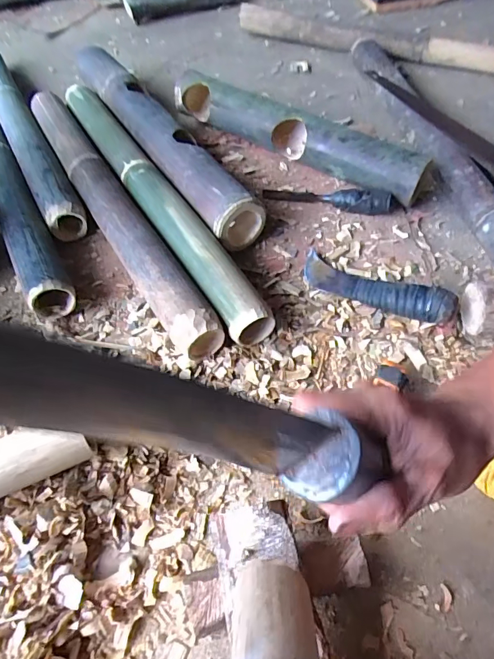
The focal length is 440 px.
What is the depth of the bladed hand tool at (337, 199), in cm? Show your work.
Opposite edges: (265, 198), (395, 199)
Physical span parallel to the image plane ≈ 20.9 cm
Span in pixels = √((395 − 265)² + (199 − 198)²) = 130 px
Distance from the camera = focal length × physical span ÷ span in pixels = 440 × 20.9 ÷ 130 = 70.7 cm
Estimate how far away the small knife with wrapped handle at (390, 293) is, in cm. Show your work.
Opposite edges: (304, 268), (457, 313)
Physical span parallel to the image plane ≈ 21.3 cm
Span in pixels = √((457 − 304)² + (313 − 268)²) = 159 px
Distance from the camera = focal length × physical span ÷ span in pixels = 440 × 21.3 ÷ 159 = 58.9 cm
